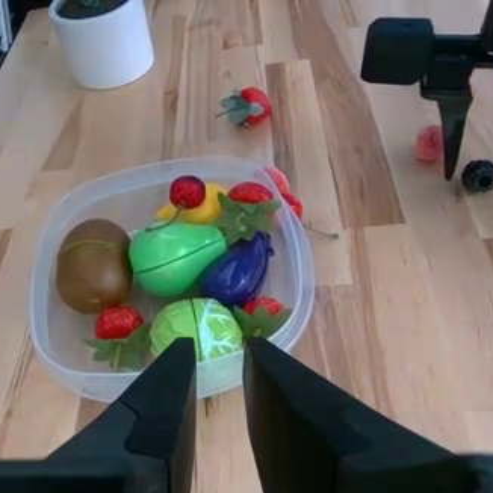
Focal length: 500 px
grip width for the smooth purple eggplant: 2.9 cm.
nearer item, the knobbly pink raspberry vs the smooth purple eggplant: The smooth purple eggplant.
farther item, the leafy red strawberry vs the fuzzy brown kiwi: The leafy red strawberry.
